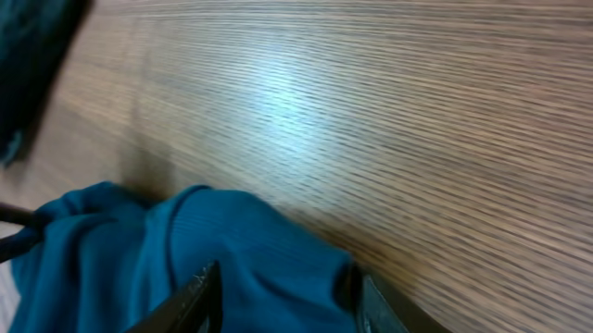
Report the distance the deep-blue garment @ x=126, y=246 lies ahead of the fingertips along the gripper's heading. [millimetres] Around 70 mm forward.
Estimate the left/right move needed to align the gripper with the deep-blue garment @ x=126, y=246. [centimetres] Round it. That's 10 cm left.
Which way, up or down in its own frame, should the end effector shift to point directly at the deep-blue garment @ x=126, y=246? Move down.
